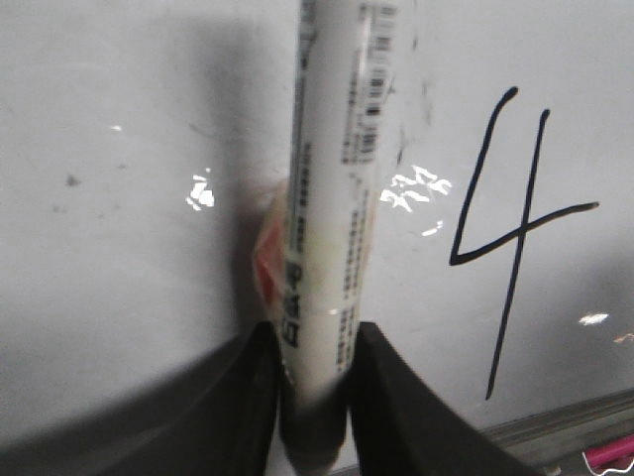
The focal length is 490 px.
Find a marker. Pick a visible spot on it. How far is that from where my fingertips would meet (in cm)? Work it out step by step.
Where the fingertips would meet: at (315, 357), depth: about 11.6 cm
Marker: at (344, 74), depth: about 7.6 cm
Ahead = object depth - fingertip depth = 7.6 - 11.6 = -4.0 cm
Right of the fingertips: about 0.5 cm
Down from the fingertips: about -5.5 cm
Total distance = sqrt(ahead^2 + right^2 + down^2) = sqrt((-4.0)^2 + 0.5^2 + (-5.5)^2) = 6.8 cm
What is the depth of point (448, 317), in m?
0.154
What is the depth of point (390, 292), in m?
0.142
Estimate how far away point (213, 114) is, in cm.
10.8
